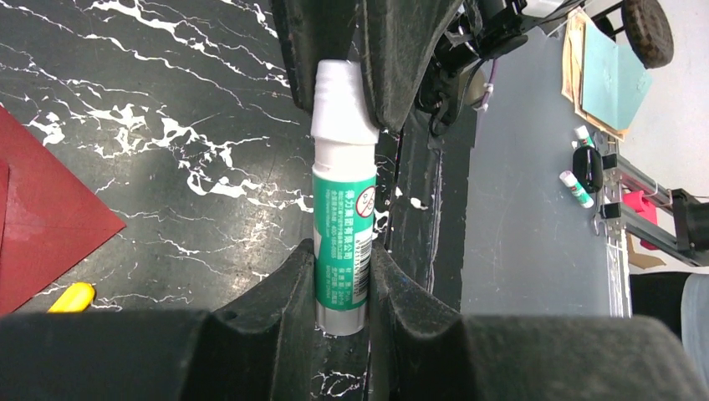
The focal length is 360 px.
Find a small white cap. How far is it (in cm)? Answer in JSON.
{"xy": [338, 322], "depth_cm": 12.4}
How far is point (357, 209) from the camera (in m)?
0.107
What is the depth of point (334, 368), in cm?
35.0
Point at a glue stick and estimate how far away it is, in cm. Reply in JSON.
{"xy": [343, 131], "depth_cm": 9.7}
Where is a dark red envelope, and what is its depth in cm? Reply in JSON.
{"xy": [60, 221], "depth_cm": 25.9}
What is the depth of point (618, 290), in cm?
66.9
